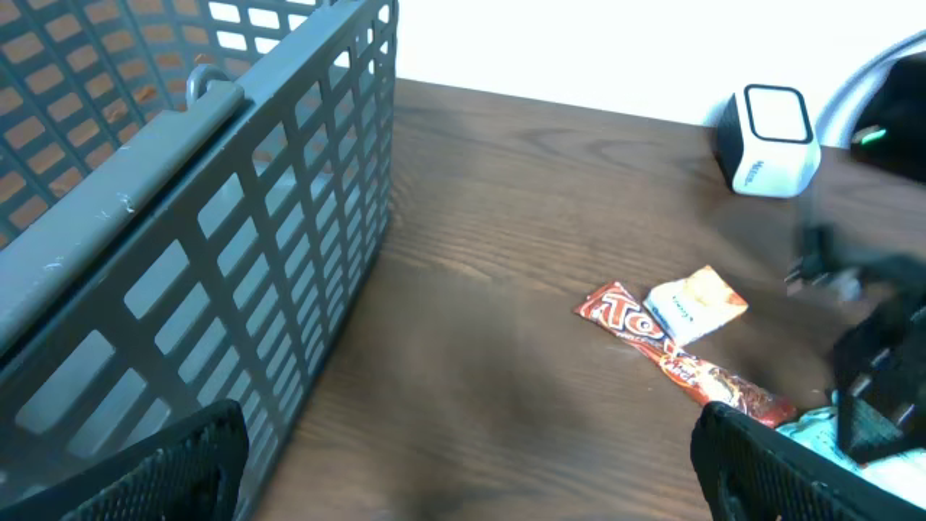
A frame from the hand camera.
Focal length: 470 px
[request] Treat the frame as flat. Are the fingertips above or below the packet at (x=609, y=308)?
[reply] In the frame, the fingertips are below the packet at (x=609, y=308).
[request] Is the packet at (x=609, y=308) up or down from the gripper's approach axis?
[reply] Shift down.
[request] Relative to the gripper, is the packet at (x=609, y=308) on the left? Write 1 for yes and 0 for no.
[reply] 0
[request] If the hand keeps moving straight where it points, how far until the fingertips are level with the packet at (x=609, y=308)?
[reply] 28.0 cm more.
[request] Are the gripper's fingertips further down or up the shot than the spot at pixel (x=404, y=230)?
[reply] The gripper's fingertips are further down in the shot.
